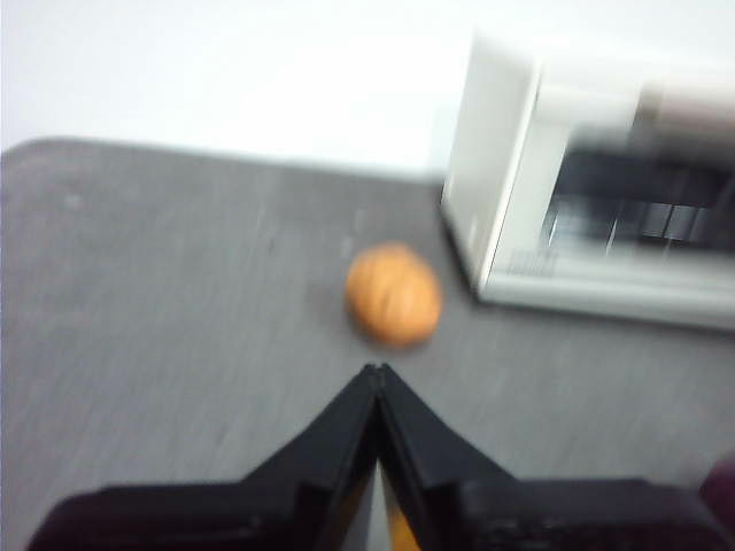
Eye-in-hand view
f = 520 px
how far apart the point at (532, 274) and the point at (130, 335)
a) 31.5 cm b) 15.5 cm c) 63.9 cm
a
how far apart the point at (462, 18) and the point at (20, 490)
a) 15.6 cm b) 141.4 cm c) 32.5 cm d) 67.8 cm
d
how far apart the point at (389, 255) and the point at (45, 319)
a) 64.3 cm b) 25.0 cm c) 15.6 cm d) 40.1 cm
b
